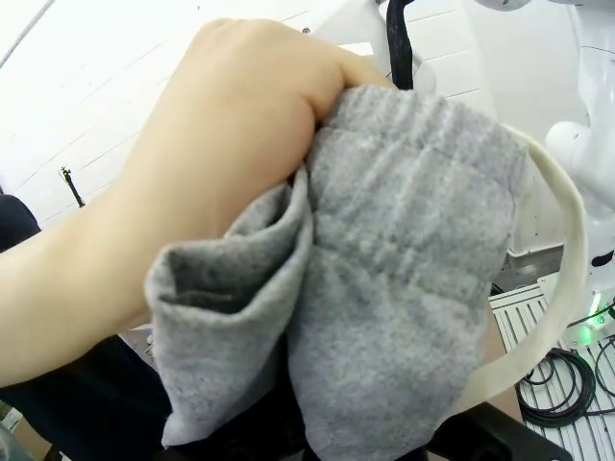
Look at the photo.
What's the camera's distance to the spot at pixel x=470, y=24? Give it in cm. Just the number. 129.4
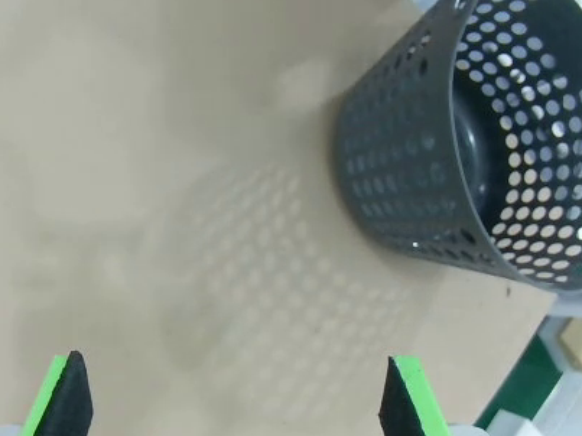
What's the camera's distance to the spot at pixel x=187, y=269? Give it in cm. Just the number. 43.1
